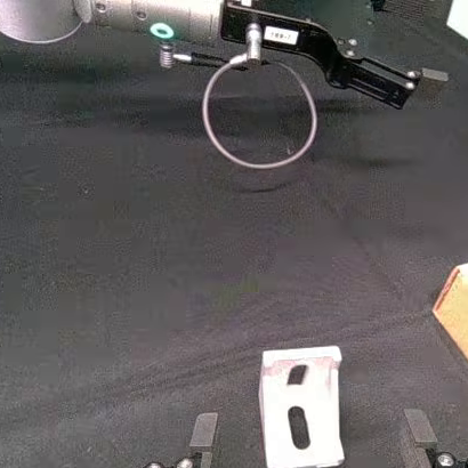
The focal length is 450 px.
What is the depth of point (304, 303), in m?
0.271
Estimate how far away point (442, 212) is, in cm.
34.8
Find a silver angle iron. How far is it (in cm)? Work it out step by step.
Pixel: (303, 409)
Endpoints: (260, 411), (339, 409)
Apparent size = sqrt((339 - 260)**2 + (411 - 409)**2) = 79 px
Actual size ~ 3.8 cm
Depth = focal length * actual size / apparent size = 450 * 3.8 / 79 = 21.6 cm
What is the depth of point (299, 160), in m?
0.371
